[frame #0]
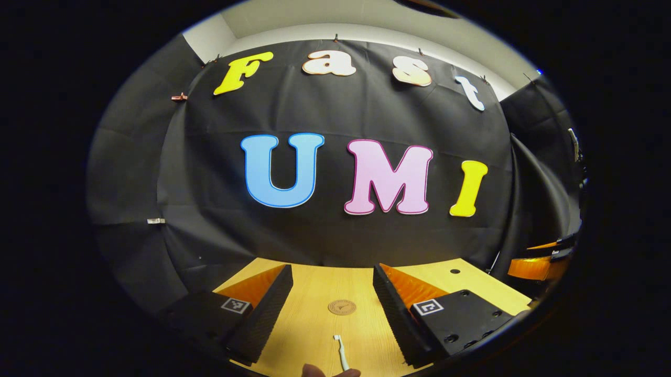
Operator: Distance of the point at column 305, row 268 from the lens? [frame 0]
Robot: 26.5 in
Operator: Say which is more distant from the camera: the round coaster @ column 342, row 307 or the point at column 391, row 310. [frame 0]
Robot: the round coaster @ column 342, row 307
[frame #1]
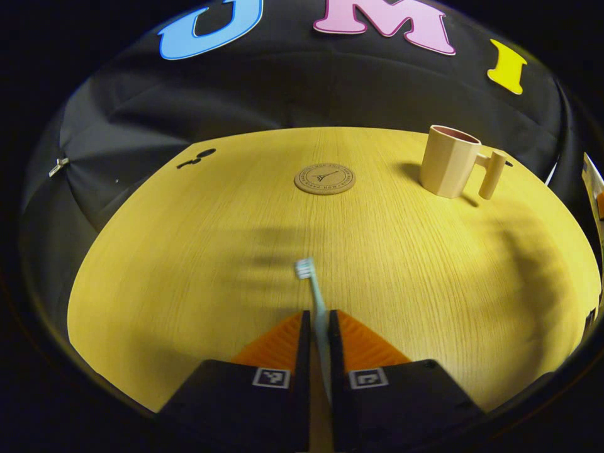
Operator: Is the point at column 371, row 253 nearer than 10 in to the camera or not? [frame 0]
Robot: no
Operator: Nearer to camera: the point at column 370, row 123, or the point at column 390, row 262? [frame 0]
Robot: the point at column 370, row 123
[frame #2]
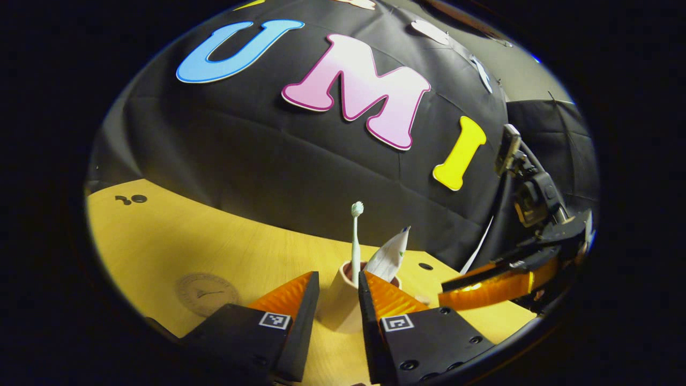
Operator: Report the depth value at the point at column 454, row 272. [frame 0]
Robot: 21.7 in
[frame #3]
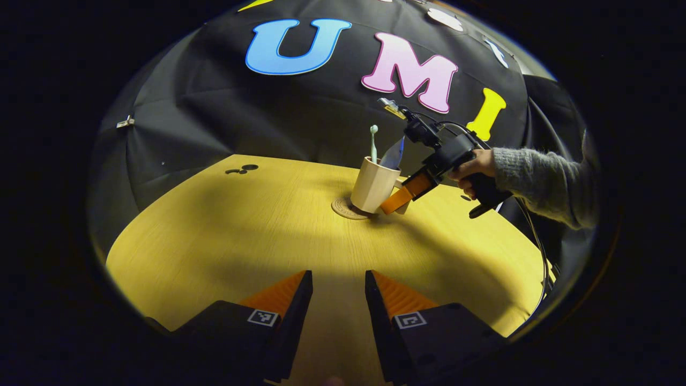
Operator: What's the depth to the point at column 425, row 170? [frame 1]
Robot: 9.3 in
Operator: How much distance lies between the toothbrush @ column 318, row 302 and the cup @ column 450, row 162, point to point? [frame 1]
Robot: 9.5 in
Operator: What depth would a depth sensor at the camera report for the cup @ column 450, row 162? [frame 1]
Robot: 7.5 in
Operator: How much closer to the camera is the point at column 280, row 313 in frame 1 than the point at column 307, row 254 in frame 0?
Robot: 21.0 in
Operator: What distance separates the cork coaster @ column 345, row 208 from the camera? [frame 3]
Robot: 13.8 in
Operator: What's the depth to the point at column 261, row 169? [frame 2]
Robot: 13.3 in
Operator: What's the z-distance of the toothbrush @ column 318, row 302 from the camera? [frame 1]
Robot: 5.9 in
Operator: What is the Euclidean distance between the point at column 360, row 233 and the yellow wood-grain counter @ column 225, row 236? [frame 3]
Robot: 8.7 in
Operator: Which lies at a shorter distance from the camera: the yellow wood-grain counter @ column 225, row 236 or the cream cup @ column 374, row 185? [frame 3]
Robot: the yellow wood-grain counter
